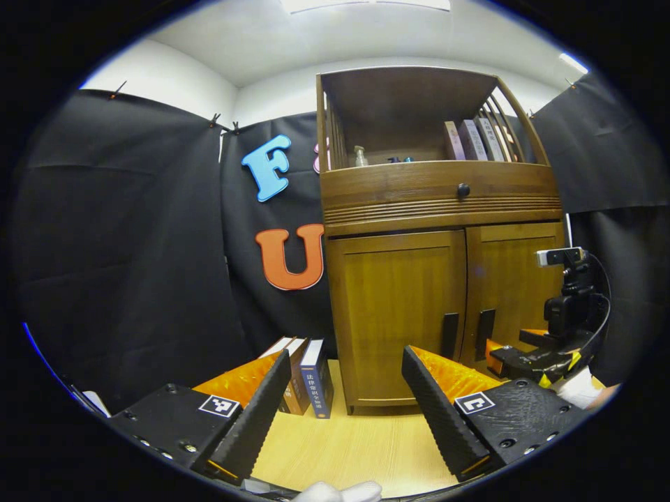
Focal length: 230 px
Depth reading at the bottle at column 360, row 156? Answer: 69.9 centimeters
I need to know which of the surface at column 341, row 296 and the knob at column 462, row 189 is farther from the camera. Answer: The surface at column 341, row 296
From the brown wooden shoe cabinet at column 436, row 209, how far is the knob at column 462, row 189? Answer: 6.8 centimeters
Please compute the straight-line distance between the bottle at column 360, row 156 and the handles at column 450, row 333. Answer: 65.9 centimeters
